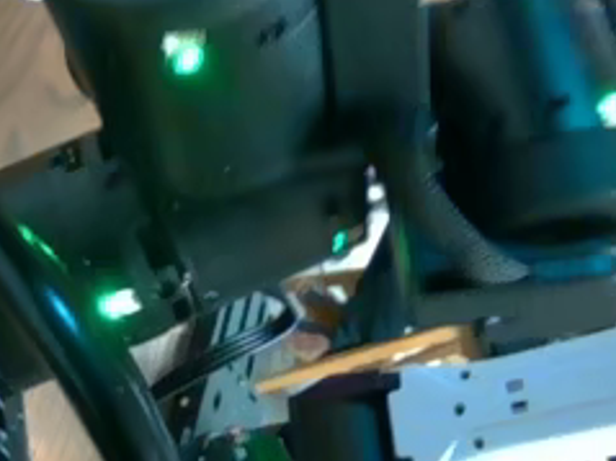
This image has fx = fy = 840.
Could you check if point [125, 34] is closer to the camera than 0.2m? yes
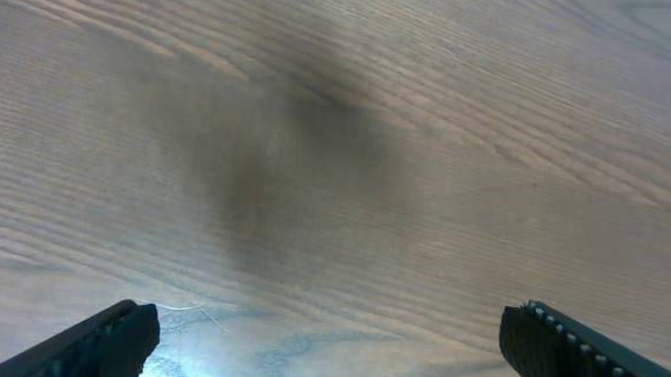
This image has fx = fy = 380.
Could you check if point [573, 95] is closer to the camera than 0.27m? no
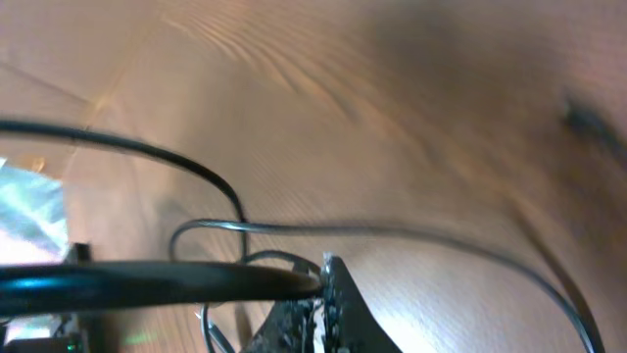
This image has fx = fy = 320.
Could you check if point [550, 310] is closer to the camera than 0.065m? no
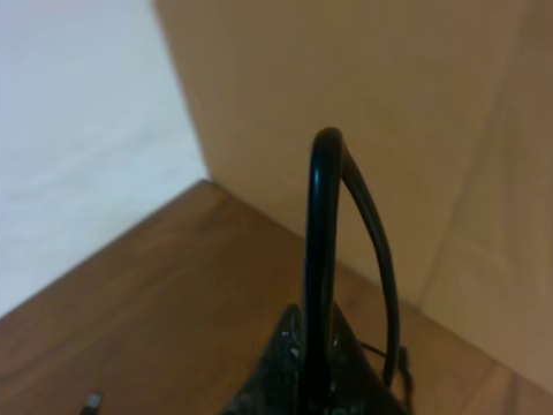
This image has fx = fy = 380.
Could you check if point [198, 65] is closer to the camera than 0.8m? yes
